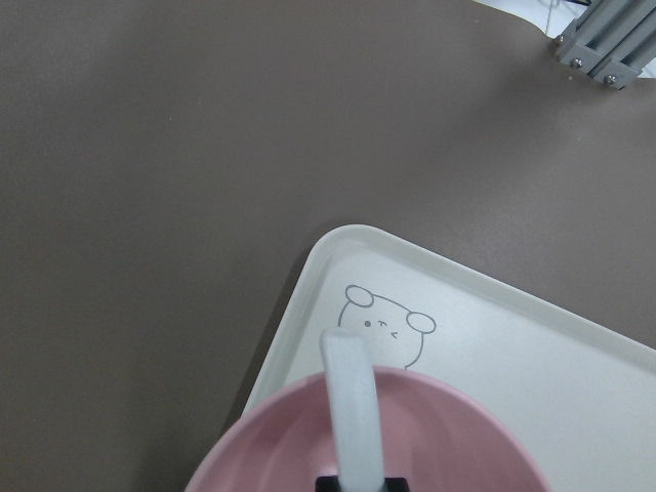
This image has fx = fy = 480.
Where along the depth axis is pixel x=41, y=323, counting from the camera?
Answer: 24.4 centimeters
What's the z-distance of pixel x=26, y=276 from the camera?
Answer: 25.1 centimeters
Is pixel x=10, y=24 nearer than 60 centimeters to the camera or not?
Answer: Yes
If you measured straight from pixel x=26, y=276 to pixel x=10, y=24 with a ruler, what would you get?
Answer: 17.5 centimeters
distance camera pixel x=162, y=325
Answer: 25.7 centimeters
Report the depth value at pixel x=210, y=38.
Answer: 33.8 centimeters
